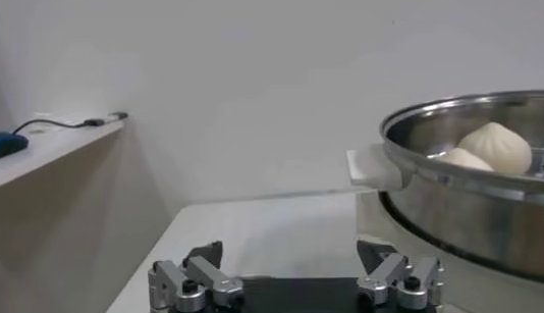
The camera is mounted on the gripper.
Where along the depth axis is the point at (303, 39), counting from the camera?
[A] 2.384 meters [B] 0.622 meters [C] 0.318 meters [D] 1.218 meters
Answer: B
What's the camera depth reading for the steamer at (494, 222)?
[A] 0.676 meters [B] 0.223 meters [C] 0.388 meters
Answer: B
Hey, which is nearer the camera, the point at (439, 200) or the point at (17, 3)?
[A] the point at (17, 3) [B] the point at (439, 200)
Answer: B
